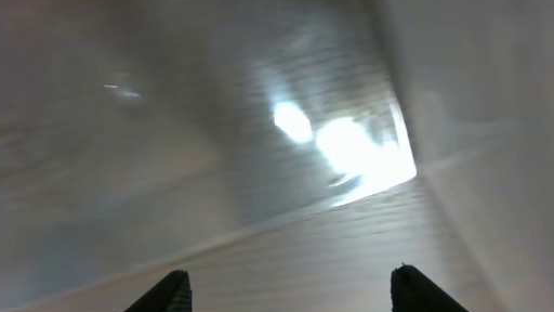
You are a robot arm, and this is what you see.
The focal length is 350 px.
### delta depth pixel (288, 231) vs pixel (506, 72), in centimetres? A rough figure will do.
5 cm

### Depth-wise, which is further back, the corner wall near (476, 124) or pixel (215, 250)?
pixel (215, 250)

### How far back from the lens is pixel (144, 276), in centimetres? A rough figure will do.
19 cm

### In this picture, how far from the camera is pixel (449, 127), in centimetres? A rough figure will do.
13 cm

### need distance pixel (449, 127) to the corner wall near (476, 124)
Answer in centimetres. A rough figure will do.
1 cm

### Estimate the camera's range to pixel (409, 13). Answer in centimetres. A rough figure will do.
11 cm

### Tell me the distance from the viewpoint to pixel (498, 80). Answer in centimetres. A rough figure will do.
12 cm

